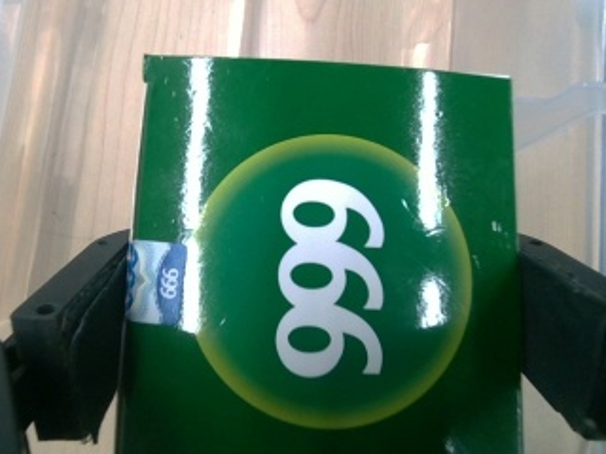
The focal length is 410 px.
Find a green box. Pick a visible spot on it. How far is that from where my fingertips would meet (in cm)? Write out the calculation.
Where the fingertips would meet: pixel (306, 254), depth: about 11.4 cm
Green box: pixel (322, 339), depth: about 7.5 cm
Forward = object depth - fingertip depth = 7.5 - 11.4 = -3.9 cm
Right of the fingertips: about 0.0 cm
Down from the fingertips: about 1.3 cm
Straight-line distance = sqrt(forward^2 + right^2 + down^2) = sqrt((-3.9)^2 + 0.0^2 + 1.3^2) = 4.1 cm
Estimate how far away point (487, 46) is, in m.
0.18
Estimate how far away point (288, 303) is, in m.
0.08
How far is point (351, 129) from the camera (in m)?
0.08
